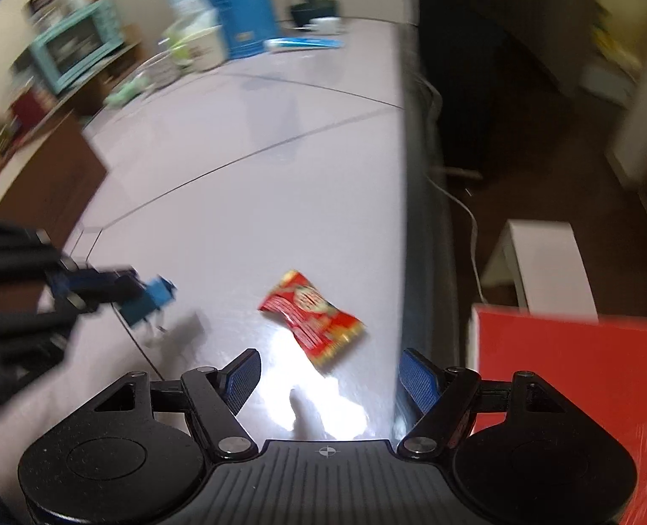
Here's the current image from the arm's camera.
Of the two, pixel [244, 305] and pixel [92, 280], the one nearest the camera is pixel [92, 280].
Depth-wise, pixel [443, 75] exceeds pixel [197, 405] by 0.76 m.
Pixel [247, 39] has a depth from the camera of 0.52 m.
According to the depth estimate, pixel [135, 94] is 0.57 m from the camera.
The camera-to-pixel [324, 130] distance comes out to 0.36 m.
